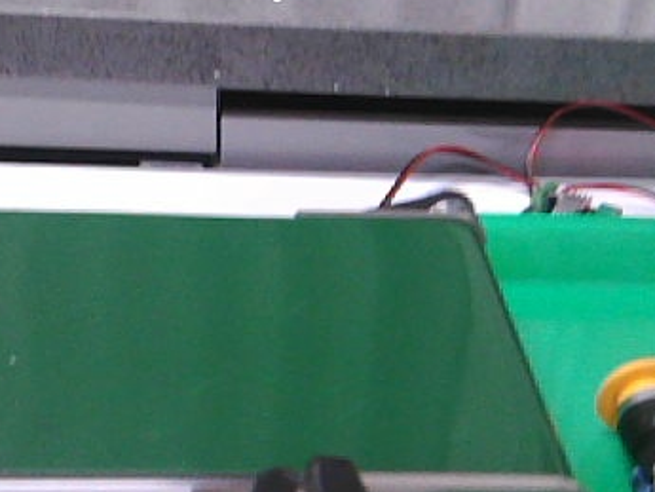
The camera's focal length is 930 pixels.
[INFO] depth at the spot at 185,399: 0.281 m.
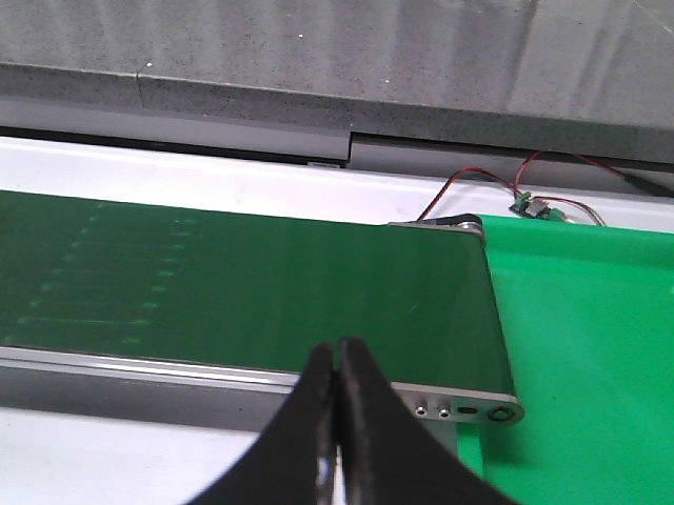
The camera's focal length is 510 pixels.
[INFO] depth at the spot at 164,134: 0.572 m.
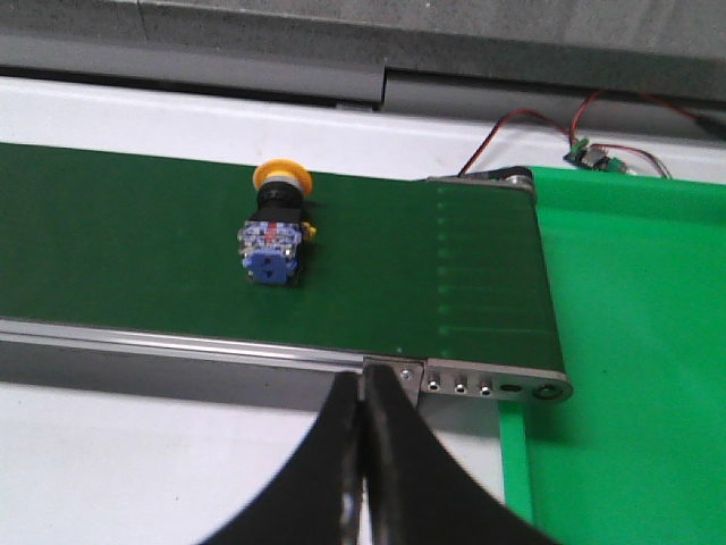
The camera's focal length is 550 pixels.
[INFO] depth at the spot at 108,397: 0.346 m.
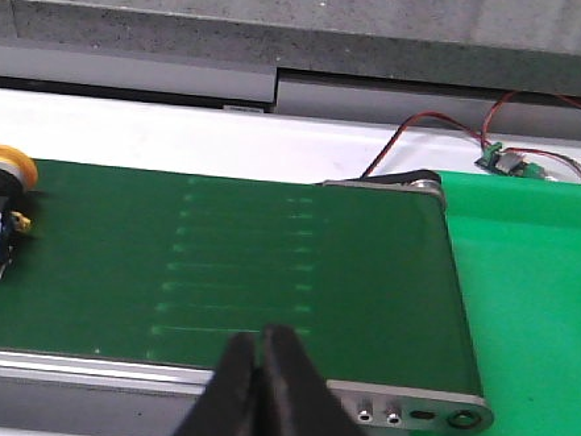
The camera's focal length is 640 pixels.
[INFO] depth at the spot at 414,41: 0.512 m.
